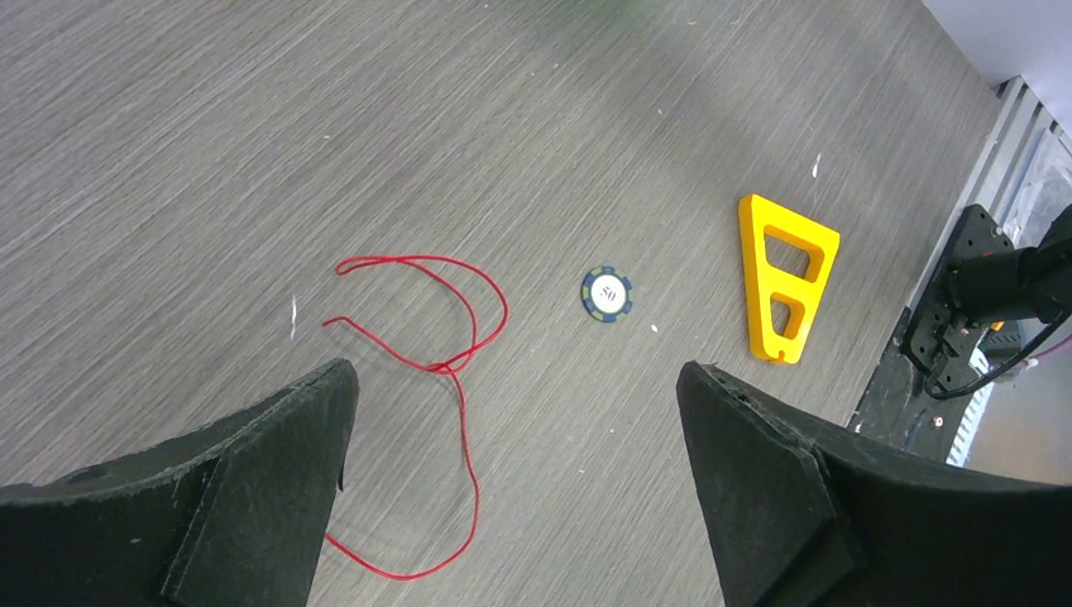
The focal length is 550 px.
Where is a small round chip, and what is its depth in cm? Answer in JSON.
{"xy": [604, 287], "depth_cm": 38.6}
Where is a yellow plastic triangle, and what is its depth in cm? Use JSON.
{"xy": [769, 220], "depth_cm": 43.5}
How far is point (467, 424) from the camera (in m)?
0.339
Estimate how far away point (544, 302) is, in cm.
37.1
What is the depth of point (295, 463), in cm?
10.6
